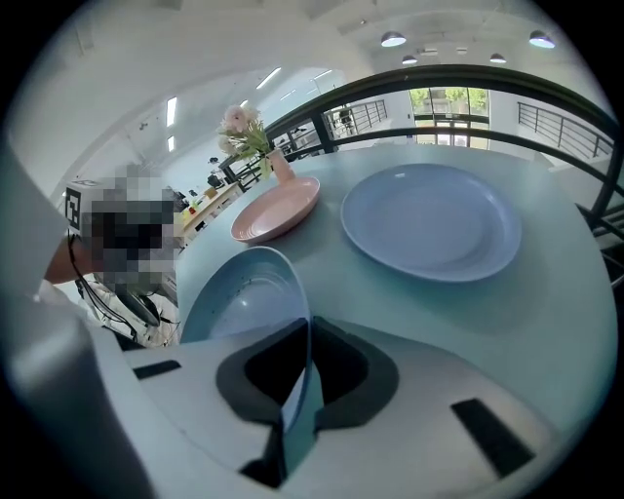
[INFO] the spot at pixel x=238, y=184 camera distance: 55.4 in
[INFO] camera-to-spot at pixel x=417, y=335 distance: 4.1 in
[INFO] the spot at pixel x=231, y=286 depth from viewpoint: 8.2 in
[INFO] the spot at pixel x=351, y=268 depth estimate: 7.2 in
[INFO] foreground pick, the spot at pixel x=210, y=227 vs the spot at pixel x=192, y=191: the spot at pixel x=210, y=227
[INFO] the spot at pixel x=352, y=266 z-depth: 7.3 in
[INFO] the spot at pixel x=238, y=184 ↔ the spot at pixel x=210, y=227 distance: 41.0 in
